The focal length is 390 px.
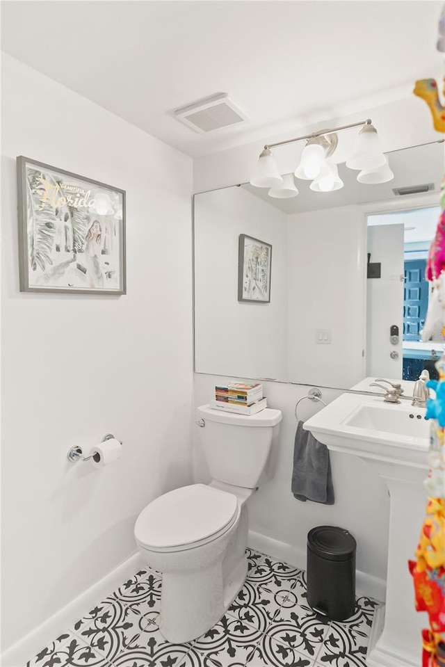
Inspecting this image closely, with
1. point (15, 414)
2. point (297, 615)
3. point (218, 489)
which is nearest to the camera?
point (15, 414)

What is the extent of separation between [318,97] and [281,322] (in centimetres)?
104

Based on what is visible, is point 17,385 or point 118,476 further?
point 118,476

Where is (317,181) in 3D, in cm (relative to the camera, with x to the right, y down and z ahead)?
(45, -71, 182)

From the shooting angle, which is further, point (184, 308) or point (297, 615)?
point (184, 308)

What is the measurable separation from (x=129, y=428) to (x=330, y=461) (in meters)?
1.01

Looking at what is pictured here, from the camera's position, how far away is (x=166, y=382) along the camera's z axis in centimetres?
219

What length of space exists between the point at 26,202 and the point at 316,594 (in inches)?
79.2

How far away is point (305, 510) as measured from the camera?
6.63 feet

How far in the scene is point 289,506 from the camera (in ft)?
6.81

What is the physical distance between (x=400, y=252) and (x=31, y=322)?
1584 millimetres

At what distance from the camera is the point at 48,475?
156cm

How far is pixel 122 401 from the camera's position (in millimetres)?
1908

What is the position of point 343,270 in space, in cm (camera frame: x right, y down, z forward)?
(59, -30, 187)

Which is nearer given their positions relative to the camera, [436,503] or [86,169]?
[436,503]

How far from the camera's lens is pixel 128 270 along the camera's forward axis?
1.93 metres

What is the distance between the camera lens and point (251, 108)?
1739 millimetres

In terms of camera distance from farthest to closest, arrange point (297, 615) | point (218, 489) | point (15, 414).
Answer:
point (218, 489)
point (297, 615)
point (15, 414)

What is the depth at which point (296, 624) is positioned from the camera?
166 cm

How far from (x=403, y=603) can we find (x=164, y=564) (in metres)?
0.91

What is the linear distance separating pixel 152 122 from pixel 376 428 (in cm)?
176

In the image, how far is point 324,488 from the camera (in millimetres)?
1864

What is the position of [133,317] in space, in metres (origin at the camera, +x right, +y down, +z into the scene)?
(-0.45, -0.08, 1.96)
